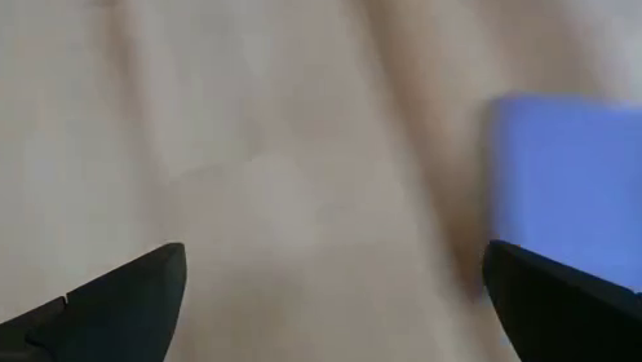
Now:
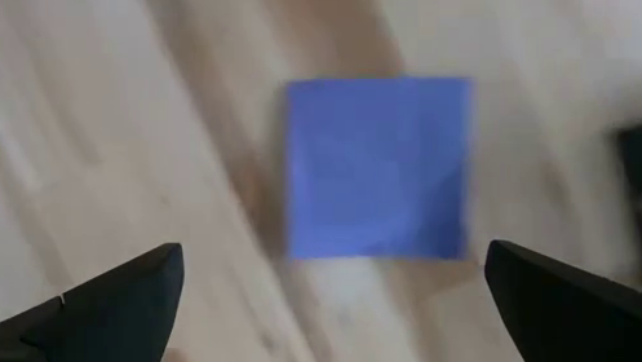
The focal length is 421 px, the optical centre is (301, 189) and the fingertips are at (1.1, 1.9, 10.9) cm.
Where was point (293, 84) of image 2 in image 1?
[501, 101]
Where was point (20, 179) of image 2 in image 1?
[161, 162]
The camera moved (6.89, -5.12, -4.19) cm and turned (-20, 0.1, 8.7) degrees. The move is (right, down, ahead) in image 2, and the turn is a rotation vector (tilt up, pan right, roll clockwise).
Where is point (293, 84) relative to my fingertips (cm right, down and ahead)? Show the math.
Same point in image 1: (501, 101)
Lens distortion: small
Without the rotation = (501, 101) rotated by (20, -0.1, -8.7) degrees = (503, -108)
Disparity in x = 503 - 293 = 210 px
Pixels from centre = 503 - 301 = 202 px
Depth = (focal length * move right - pixels from centre * move ahead) / disparity = (421 * 6.89 - 202 * (-4.19)) / 210 = (2900.69 - (-846.38)) / 210 = 3747.07 / 210 = 17.8 cm
Right of the camera = (x - centre x) * depth / focal length = (293 - 301) * 17.8 / 421 = -0.3 cm
Down from the camera = (y - centre y) * depth / focal length = (84 - 189) * 17.8 / 421 = -4.4 cm
Offset = (right, down, depth) - fingertips = (-0.3, -4.4, 17.8) - (1.1, 1.9, 10.9) = (-1.4, -6.3, 6.9) cm
Between the fingers? no
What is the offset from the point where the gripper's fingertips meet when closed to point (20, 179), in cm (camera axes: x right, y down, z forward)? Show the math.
Same point in image 1: (161, 162)
Lens distortion: small
Without the rotation = (161, 162) rotated by (20, -0.1, -8.7) degrees = (135, 30)
Disparity in y = 30 - 179 = -149 px
Pixels from centre = 30 - 189 = -159 px
Depth = (focal length * move down - pixels from centre * move ahead) / disparity = (421 * (-5.12) - (-159) * (-4.19)) / (-149) = (-2155.52 - 666.21) / (-149) = -2821.73 / (-149) = 18.9 cm
Right of the camera ~ -12.8 cm
Down from the camera ~ -0.5 cm
Offset = (right, down, depth) - fingertips = (-12.8, -0.5, 18.9) - (1.1, 1.9, 10.9) = (-13.9, -2.4, 8.0) cm
Between the fingers? no
